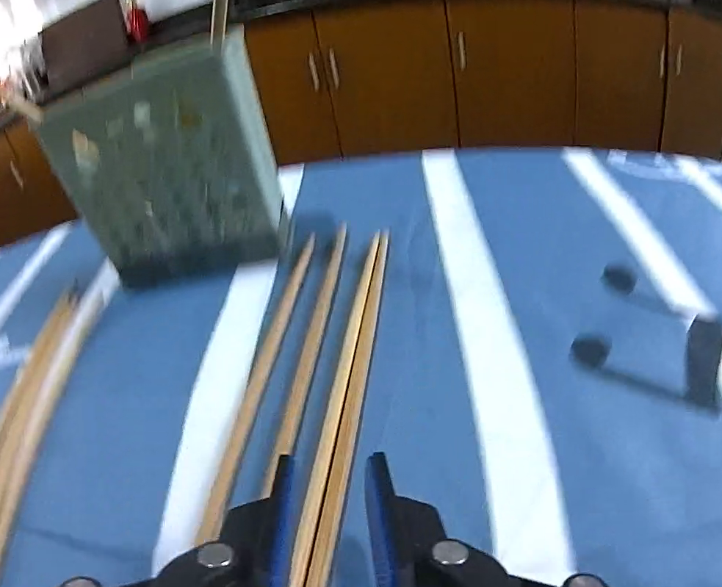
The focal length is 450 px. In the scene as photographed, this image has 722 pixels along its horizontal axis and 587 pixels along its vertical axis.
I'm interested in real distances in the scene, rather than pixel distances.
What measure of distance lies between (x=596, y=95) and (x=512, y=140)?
355 mm

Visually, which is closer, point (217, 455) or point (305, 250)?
point (217, 455)

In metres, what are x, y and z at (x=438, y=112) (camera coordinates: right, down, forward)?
(0.244, -0.572, 1.323)

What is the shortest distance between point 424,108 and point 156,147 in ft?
4.04

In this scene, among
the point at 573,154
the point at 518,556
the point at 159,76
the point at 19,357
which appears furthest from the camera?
the point at 573,154

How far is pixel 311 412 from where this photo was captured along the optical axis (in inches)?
7.52

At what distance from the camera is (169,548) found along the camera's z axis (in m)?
0.14

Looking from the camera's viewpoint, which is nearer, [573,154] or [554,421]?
[554,421]

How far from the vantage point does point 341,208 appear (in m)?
0.33

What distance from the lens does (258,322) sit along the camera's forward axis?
0.795ft

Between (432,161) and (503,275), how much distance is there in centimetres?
16.2

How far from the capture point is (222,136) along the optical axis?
230 mm

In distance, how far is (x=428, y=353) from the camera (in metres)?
0.21

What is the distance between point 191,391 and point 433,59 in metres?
1.29

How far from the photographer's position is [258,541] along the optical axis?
76 mm

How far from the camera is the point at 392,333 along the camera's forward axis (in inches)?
8.74

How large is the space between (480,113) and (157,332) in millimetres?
1328

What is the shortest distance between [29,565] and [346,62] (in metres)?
1.35

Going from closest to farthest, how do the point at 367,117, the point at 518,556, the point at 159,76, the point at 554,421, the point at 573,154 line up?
the point at 518,556 → the point at 554,421 → the point at 159,76 → the point at 573,154 → the point at 367,117

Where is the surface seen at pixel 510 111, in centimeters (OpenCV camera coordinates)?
(47.8, -59.5, 131.6)

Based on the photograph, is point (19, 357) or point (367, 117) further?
point (367, 117)

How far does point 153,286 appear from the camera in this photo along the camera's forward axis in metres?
0.29

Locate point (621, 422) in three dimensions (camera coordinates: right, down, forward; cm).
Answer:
(11.2, 5.0, 16.3)
